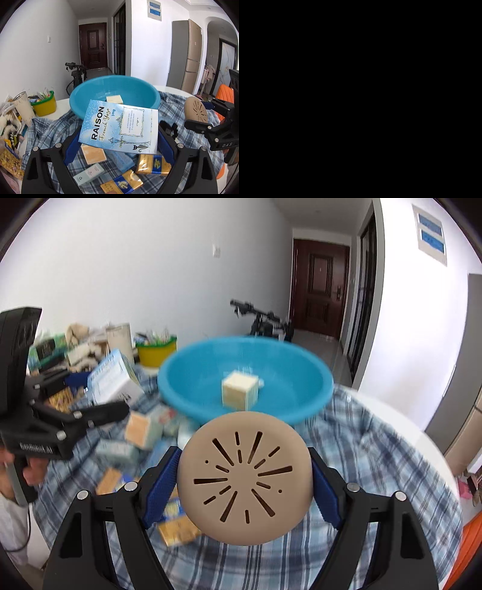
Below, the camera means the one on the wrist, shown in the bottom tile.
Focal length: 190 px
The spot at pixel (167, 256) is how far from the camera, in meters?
Roughly 0.749 m.
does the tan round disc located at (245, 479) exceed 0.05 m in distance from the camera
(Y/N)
Y.
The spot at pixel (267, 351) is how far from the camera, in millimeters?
It's roughly 487 mm from the lens.
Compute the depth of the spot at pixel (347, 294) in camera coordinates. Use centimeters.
About 292.1 cm from the camera.
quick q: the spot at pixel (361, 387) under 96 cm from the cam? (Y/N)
N.
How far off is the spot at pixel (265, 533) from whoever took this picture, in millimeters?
Roughly 76 mm from the viewpoint.
